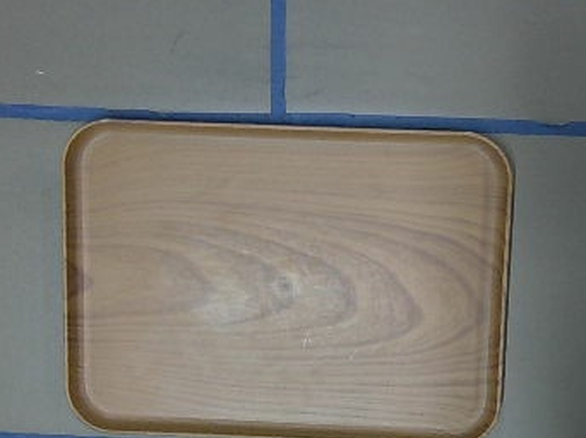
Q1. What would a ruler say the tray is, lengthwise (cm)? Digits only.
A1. 30.9

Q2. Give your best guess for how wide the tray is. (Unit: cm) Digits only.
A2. 22.1

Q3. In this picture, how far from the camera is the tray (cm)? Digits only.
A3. 55.9

